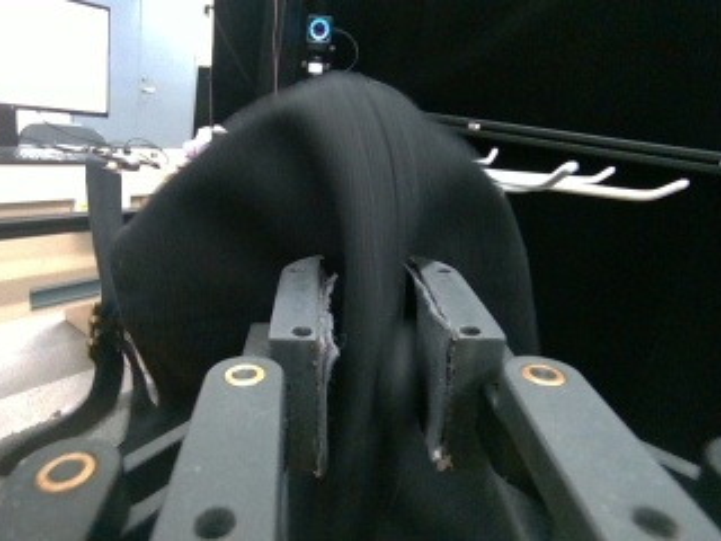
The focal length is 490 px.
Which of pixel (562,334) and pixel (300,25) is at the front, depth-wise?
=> pixel (562,334)
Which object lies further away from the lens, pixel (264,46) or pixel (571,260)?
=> pixel (264,46)
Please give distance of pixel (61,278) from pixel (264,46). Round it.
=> 3 feet
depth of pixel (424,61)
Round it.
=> 4 feet
